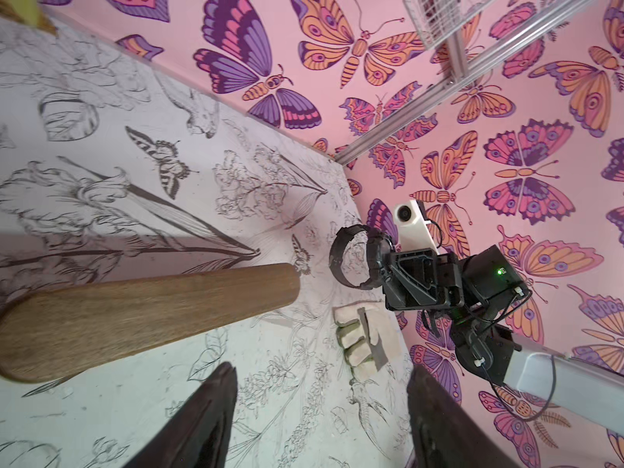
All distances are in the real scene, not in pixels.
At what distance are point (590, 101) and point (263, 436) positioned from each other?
852mm

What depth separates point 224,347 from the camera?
324 mm

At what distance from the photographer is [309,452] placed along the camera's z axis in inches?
14.12

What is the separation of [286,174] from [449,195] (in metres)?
0.453

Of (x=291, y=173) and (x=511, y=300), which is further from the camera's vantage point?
(x=291, y=173)

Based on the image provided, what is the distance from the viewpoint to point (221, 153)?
0.443 metres

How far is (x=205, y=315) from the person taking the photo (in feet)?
0.765

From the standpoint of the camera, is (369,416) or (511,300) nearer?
(511,300)

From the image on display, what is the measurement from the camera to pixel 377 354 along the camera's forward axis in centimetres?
57.0

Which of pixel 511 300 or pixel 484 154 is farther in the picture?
pixel 484 154

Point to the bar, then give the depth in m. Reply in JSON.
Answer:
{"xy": [144, 319], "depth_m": 0.196}

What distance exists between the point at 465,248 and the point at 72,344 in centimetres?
75.2

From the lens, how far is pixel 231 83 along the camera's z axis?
1.669 feet

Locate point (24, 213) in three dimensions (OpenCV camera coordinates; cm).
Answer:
(-24.1, -1.6, 23.2)

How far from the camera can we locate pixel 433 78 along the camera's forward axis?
68.3 centimetres

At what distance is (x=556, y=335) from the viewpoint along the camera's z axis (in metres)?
0.564

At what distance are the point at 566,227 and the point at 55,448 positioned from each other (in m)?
0.844

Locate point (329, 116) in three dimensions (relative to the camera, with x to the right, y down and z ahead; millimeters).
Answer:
(49, -293, 694)
